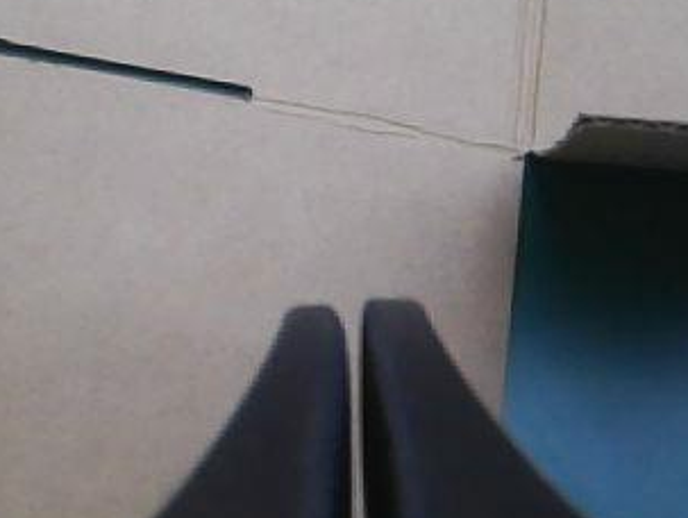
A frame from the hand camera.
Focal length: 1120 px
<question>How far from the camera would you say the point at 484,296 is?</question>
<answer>~0.315m</answer>
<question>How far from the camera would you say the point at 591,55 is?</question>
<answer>~0.331m</answer>
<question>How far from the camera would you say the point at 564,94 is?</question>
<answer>~0.327m</answer>
